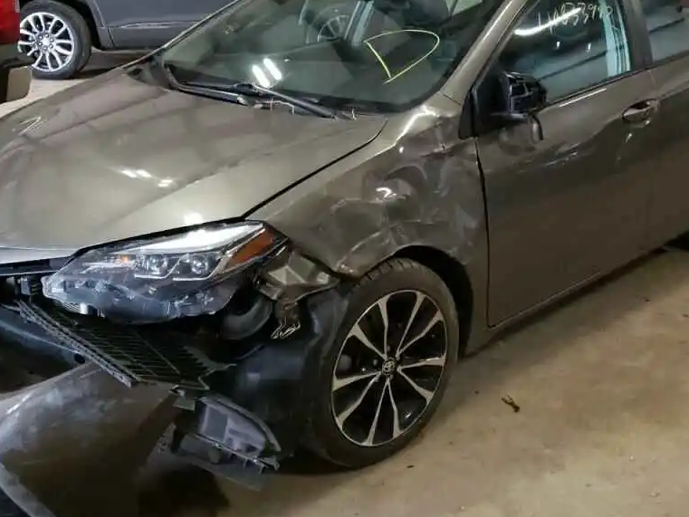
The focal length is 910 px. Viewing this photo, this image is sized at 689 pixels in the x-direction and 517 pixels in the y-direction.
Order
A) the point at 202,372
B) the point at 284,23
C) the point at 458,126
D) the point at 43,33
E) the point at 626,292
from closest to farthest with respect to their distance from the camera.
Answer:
the point at 202,372 → the point at 458,126 → the point at 284,23 → the point at 626,292 → the point at 43,33

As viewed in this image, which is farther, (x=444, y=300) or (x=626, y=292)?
(x=626, y=292)

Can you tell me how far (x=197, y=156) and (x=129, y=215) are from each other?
32 centimetres

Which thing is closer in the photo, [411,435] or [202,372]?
[202,372]

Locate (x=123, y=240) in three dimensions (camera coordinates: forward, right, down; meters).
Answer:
(2.28, -0.55, -0.05)

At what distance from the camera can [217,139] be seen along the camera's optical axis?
2.65m

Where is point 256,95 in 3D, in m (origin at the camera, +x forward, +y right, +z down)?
(2.98, -0.29, -0.53)

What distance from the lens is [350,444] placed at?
2662 millimetres

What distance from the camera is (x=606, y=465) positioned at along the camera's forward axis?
9.36 feet

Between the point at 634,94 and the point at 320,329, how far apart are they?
168cm

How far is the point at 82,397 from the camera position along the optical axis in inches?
86.1

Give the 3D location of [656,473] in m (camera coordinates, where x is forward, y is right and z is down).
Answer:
(2.82, 0.96, 0.66)

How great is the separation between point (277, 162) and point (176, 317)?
54 cm

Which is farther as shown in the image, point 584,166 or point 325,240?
point 584,166

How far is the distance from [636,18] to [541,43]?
2.09ft

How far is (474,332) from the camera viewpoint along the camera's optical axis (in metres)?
2.99

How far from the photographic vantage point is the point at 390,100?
2818 mm

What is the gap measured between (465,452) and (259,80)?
4.62ft

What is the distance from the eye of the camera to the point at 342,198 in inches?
97.4

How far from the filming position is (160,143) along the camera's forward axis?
266cm

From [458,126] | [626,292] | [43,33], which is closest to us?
[458,126]

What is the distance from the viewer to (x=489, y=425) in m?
3.05

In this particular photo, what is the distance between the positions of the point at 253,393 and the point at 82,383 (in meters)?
0.44
